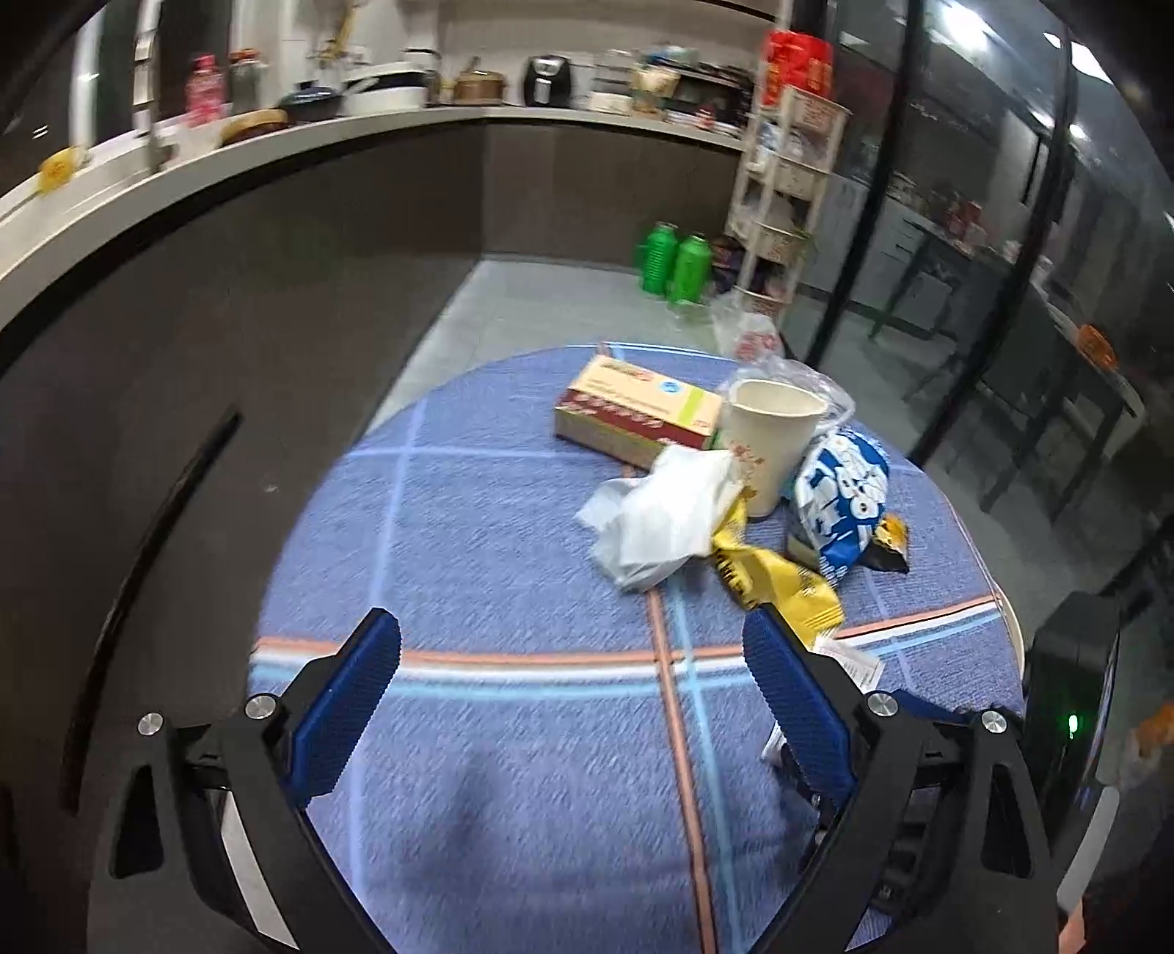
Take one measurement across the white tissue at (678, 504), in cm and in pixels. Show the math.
Physical size ≈ 10.4 cm
Edges: (591, 556), (738, 470)
Size in pixels = sqrt((738 - 591)^2 + (556 - 470)^2) = 170 px
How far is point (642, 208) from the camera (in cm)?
175.8
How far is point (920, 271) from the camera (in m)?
0.895
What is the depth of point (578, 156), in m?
1.591
